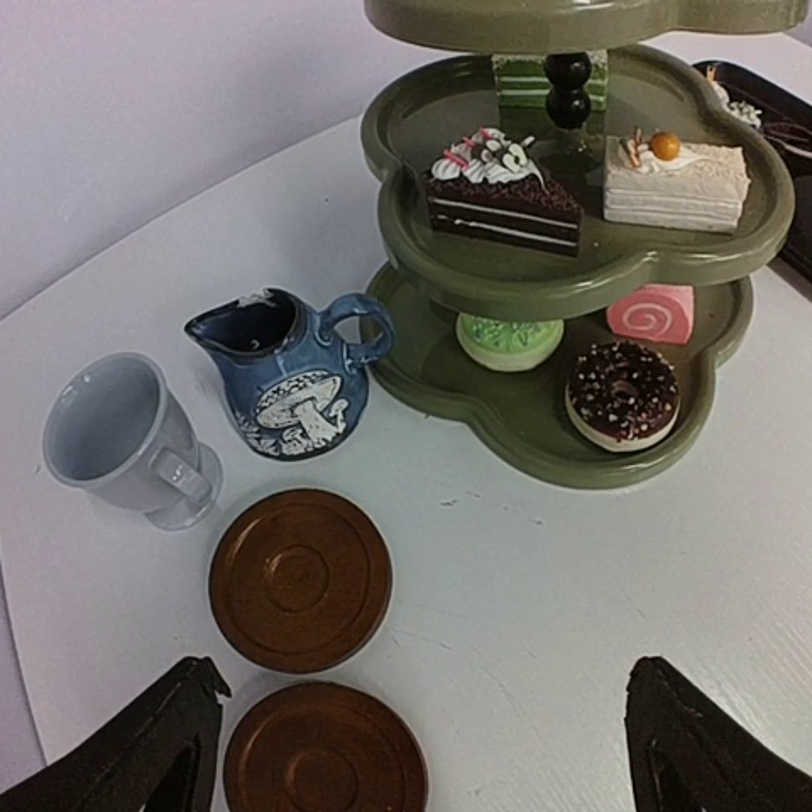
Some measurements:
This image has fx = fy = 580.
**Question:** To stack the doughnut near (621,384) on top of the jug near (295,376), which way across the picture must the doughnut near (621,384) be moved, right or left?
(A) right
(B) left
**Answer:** B

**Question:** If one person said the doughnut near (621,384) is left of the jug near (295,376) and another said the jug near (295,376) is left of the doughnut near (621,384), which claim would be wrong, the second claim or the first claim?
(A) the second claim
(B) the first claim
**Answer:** B

